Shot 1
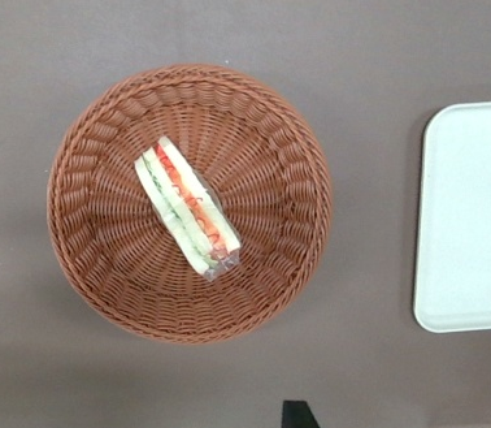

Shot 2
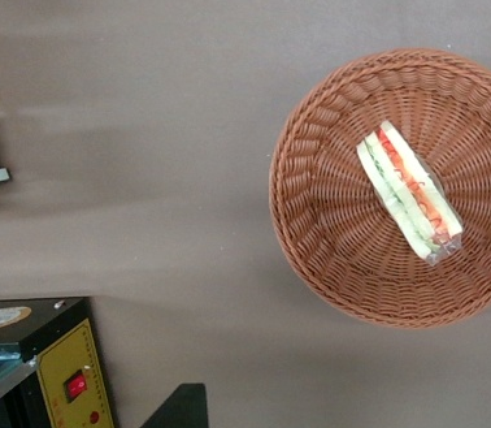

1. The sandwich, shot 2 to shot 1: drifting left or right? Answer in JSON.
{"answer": "left"}
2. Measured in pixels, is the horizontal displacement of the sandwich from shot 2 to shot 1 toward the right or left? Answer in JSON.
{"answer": "left"}
